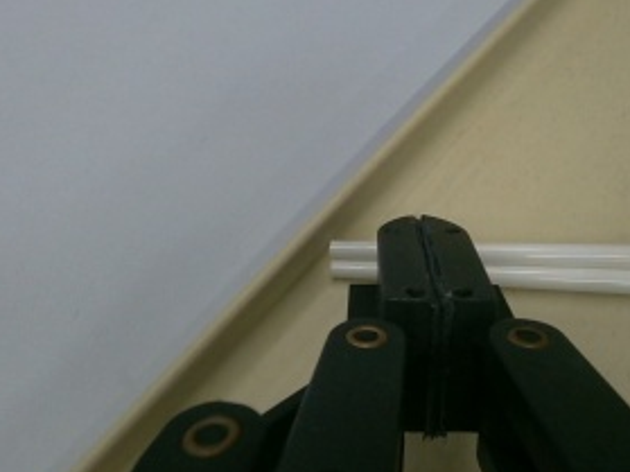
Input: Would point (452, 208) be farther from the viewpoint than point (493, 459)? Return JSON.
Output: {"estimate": true}
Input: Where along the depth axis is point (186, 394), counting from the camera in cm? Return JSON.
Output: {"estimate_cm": 10.8}
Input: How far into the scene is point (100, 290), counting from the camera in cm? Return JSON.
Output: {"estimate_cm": 12.7}
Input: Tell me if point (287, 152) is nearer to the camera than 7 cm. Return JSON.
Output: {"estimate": false}
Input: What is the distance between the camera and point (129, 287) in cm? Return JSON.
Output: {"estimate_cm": 12.5}
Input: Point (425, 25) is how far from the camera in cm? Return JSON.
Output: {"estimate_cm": 14.2}
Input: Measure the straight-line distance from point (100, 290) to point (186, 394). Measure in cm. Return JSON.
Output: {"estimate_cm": 3.7}
